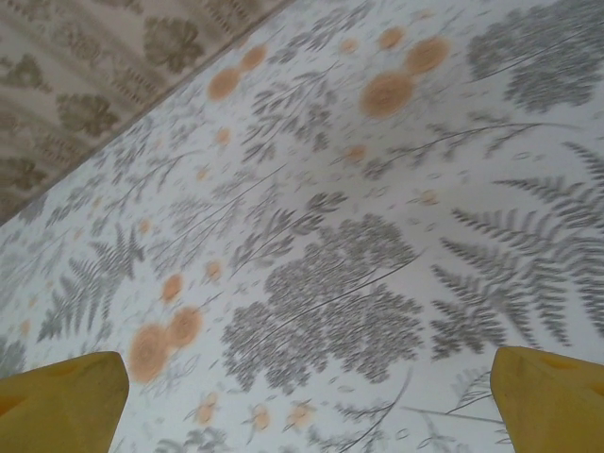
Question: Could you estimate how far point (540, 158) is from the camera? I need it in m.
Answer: It's 0.217 meters away.

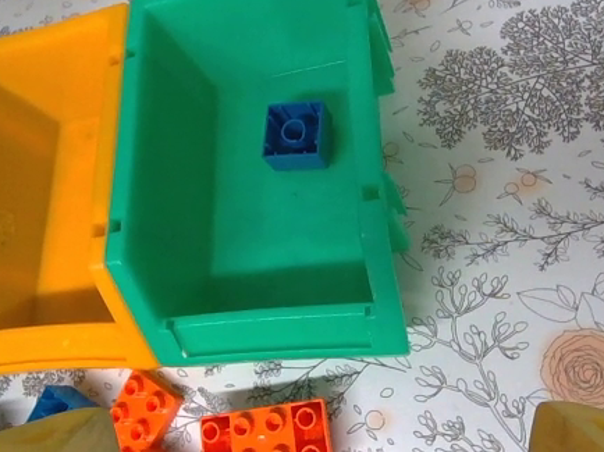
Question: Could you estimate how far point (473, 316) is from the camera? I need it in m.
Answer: It's 0.253 meters away.

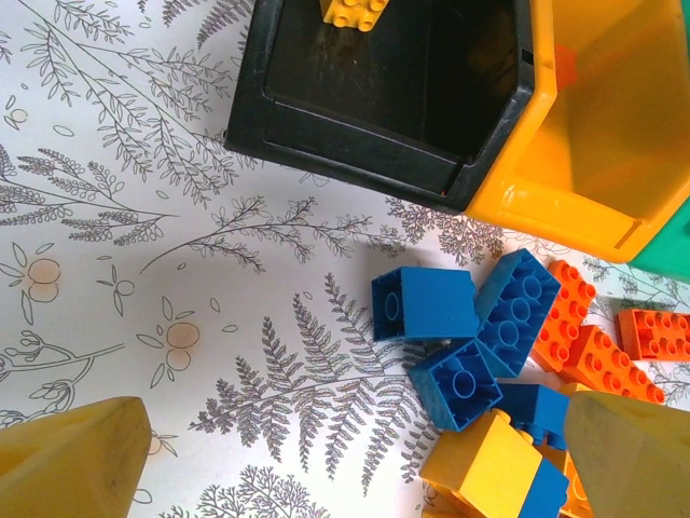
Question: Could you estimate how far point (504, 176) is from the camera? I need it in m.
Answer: It's 0.202 meters away.

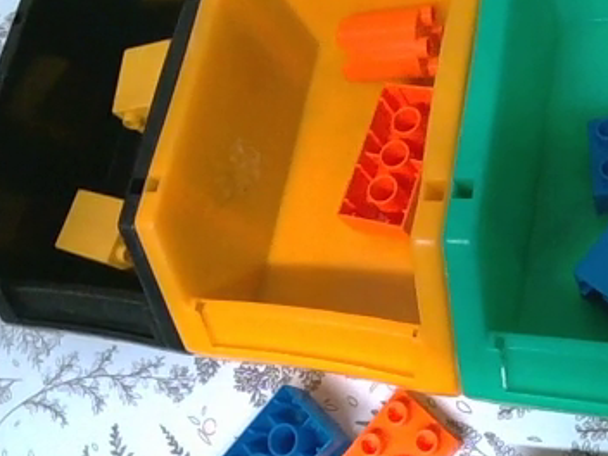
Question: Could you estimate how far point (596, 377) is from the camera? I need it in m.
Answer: It's 0.200 meters away.

